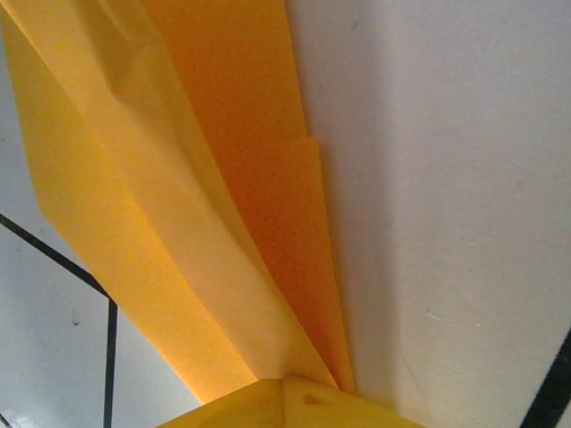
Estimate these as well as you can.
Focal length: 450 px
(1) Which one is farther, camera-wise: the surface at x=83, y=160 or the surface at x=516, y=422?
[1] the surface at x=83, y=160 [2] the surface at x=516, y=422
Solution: 1
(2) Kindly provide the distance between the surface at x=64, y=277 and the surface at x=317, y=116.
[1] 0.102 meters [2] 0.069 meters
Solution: 1
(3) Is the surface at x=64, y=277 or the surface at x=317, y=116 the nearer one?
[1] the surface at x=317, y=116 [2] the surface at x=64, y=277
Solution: 1
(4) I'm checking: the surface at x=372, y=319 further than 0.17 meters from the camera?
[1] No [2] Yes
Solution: 1
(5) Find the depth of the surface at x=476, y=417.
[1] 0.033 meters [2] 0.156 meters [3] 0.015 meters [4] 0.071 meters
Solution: 4
